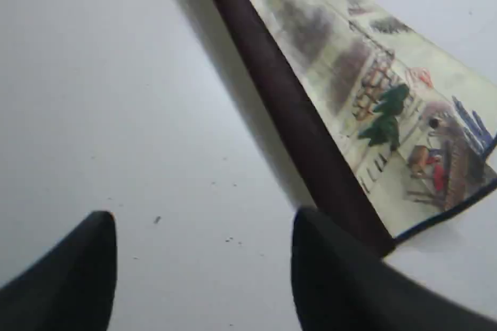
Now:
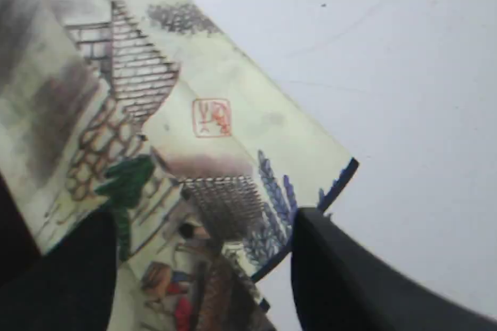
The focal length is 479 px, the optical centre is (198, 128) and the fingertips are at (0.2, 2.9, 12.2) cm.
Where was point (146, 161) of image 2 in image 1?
[404, 86]
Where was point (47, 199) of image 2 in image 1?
[339, 123]
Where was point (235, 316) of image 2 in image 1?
[473, 171]
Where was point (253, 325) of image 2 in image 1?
[485, 176]
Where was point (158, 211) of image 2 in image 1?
[415, 114]
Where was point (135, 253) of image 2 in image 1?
[402, 144]
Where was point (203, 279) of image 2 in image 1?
[449, 151]
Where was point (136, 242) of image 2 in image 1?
[402, 136]
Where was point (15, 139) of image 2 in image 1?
[319, 92]
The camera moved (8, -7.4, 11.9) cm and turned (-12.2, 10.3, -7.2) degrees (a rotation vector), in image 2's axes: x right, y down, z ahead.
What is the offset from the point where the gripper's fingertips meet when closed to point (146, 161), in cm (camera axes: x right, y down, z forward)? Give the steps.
Same point in image 1: (404, 86)
Lens distortion: small
With the camera's turn undone = (404, 86) rotated by (12.2, -10.3, 7.2) degrees = (323, 6)
Parallax in x = 323 - 146 = 177 px
Pixels from centre = 323 - 198 = 125 px
Depth = (focal length * move right - pixels from centre * move ahead) / parallax = (479 * 8 - 125 * 11.9) / 177 = (3832 - 1487.5) / 177 = 2344.5 / 177 = 13.2 cm
Right of the camera = (x - centre x) * depth / focal length = (146 - 198) * 13.2 / 479 = -1.4 cm
Down from the camera = (y - centre y) * depth / focal length = (161 - 128) * 13.2 / 479 = 0.9 cm
Offset = (right, down, depth) - fingertips = (-1.4, 0.9, 13.2) - (0.2, 2.9, 12.2) = (-1.6, -2.0, 1.0) cm
Would the fingertips close on that exact spot? no
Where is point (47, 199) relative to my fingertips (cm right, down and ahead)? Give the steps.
Same point in image 1: (339, 123)
Lens distortion: small
With the camera's turn undone = (339, 123) rotated by (12.2, -10.3, 7.2) degrees = (257, 34)
Parallax in x = 257 - 47 = 210 px
Pixels from centre = 257 - 198 = 59 px
Depth = (focal length * move right - pixels from centre * move ahead) / parallax = (479 * 8 - 59 * 11.9) / 210 = (3832 - 702.1) / 210 = 3129.9 / 210 = 14.9 cm
Right of the camera = (x - centre x) * depth / focal length = (47 - 198) * 14.9 / 479 = -4.7 cm
Down from the camera = (y - centre y) * depth / focal length = (199 - 128) * 14.9 / 479 = 2.2 cm
Offset = (right, down, depth) - fingertips = (-4.7, 2.2, 14.9) - (0.2, 2.9, 12.2) = (-4.9, -0.7, 2.7) cm
Would the fingertips close on that exact spot? no
